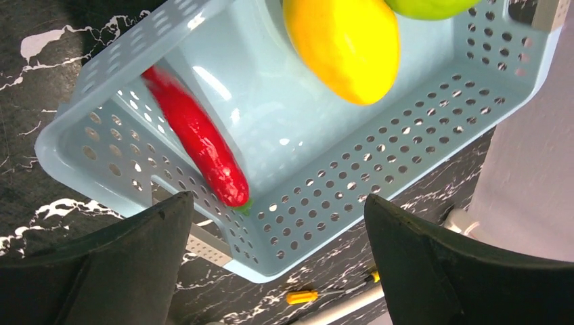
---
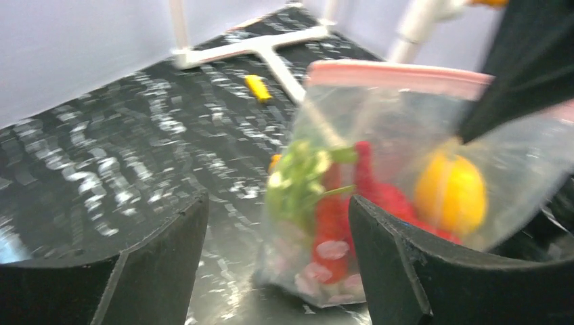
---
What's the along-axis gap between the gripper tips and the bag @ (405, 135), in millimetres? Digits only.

48

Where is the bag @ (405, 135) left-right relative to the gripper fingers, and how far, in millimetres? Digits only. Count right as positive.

79

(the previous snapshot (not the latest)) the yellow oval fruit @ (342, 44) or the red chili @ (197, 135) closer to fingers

red chili

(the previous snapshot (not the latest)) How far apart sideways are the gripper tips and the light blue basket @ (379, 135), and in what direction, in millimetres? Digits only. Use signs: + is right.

99

